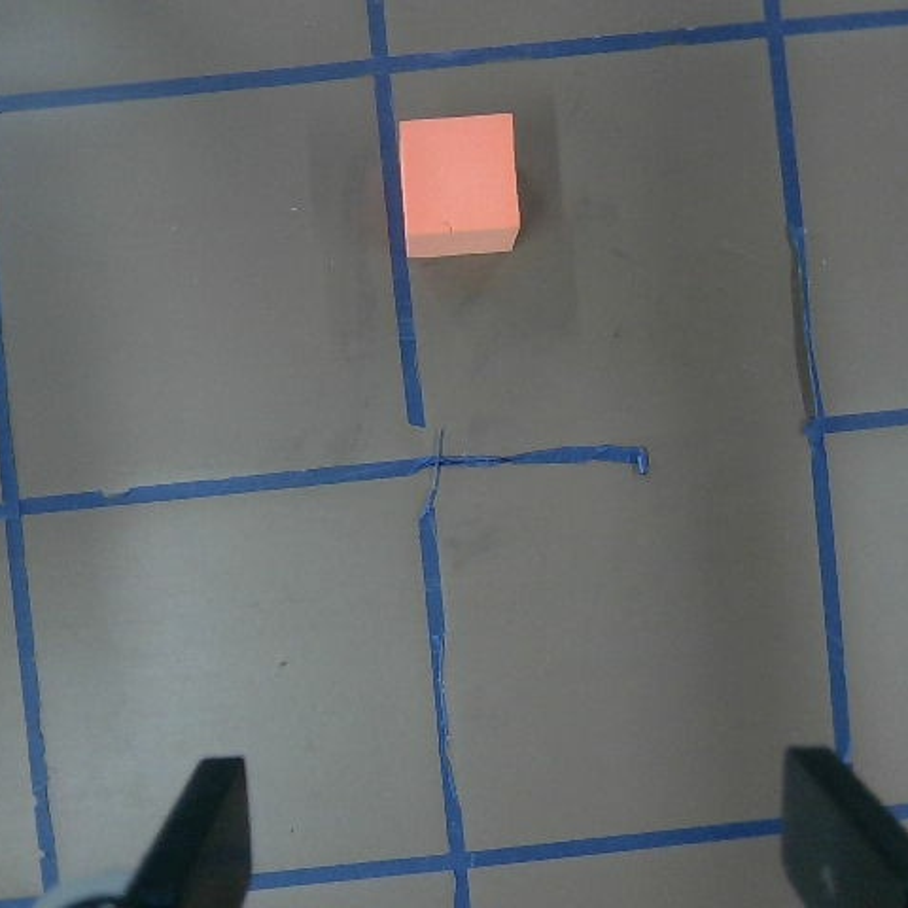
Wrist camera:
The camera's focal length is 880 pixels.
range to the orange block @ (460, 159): 464 mm
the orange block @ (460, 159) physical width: 59 mm
